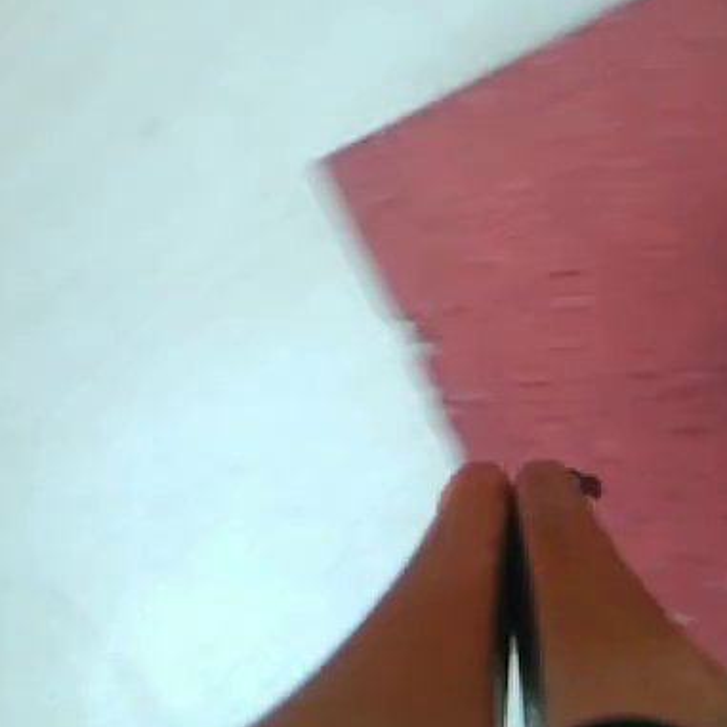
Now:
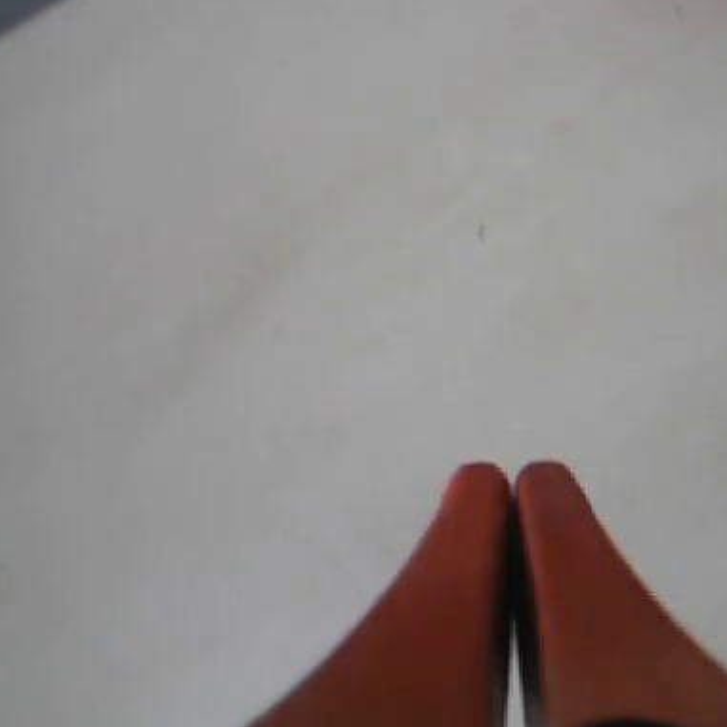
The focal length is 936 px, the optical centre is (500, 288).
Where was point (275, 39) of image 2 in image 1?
out of view
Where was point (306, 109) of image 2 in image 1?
out of view
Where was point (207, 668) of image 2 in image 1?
out of view
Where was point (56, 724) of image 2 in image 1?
out of view
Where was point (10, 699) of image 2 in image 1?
out of view
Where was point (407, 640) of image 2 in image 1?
on the gripper
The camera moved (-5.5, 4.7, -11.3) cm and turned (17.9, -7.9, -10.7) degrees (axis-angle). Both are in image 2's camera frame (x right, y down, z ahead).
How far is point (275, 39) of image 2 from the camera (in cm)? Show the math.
Same point in image 1: out of view, so can't triangulate
Depth ≈ 44.9 cm
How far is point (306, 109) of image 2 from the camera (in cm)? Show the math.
Same point in image 1: out of view, so can't triangulate
Depth ≈ 42.8 cm
